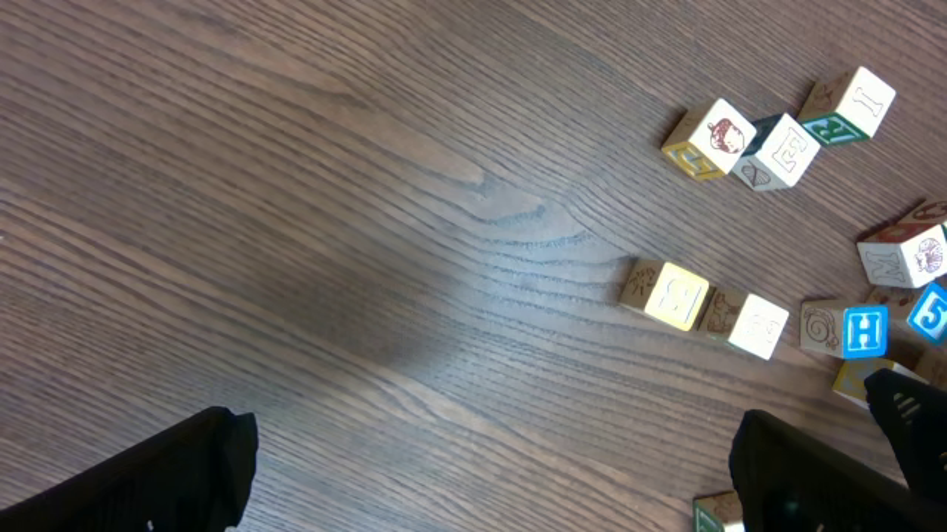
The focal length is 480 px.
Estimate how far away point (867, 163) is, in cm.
31.5
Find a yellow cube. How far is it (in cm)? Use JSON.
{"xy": [666, 293], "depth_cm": 26.1}
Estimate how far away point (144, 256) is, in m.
0.242
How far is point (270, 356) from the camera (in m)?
0.257
